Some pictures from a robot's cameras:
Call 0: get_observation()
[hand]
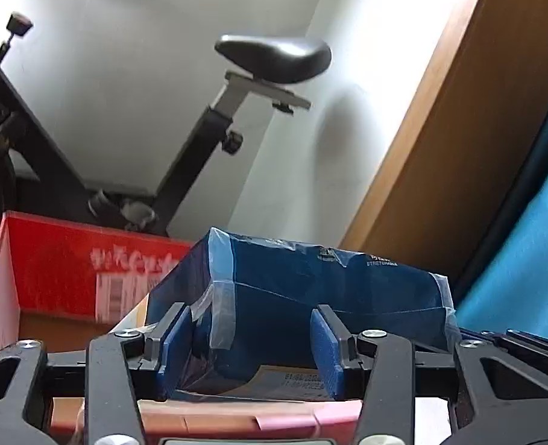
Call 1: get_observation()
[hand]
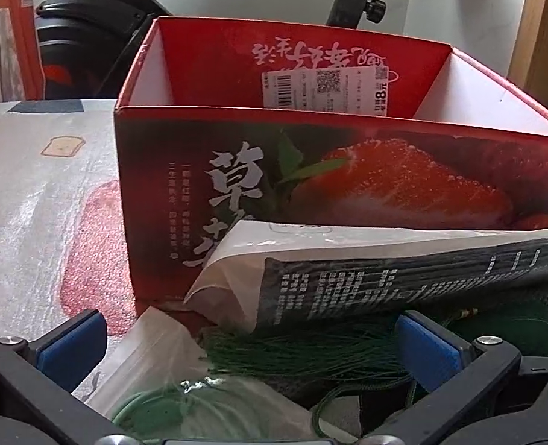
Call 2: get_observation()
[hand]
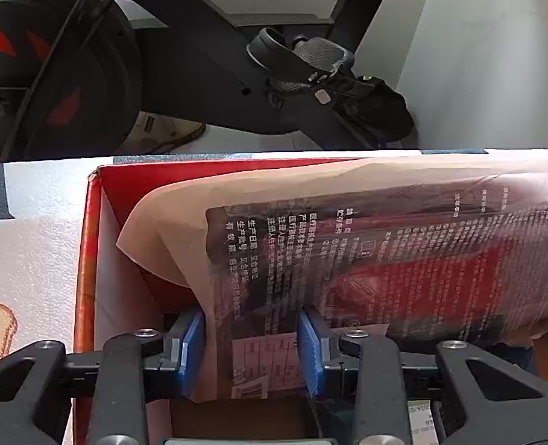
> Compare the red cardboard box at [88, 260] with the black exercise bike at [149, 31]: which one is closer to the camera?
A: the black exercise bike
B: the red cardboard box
B: the red cardboard box
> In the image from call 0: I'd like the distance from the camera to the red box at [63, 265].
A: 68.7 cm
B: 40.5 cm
B: 40.5 cm
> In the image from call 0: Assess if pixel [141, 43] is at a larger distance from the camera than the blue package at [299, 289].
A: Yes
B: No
A: Yes
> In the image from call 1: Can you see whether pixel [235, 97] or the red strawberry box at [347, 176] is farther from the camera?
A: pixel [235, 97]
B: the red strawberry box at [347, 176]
A: pixel [235, 97]
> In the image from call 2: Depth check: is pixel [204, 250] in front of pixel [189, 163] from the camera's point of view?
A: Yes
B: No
A: Yes
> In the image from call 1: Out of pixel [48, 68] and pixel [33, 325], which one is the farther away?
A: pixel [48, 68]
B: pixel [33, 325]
A: pixel [48, 68]
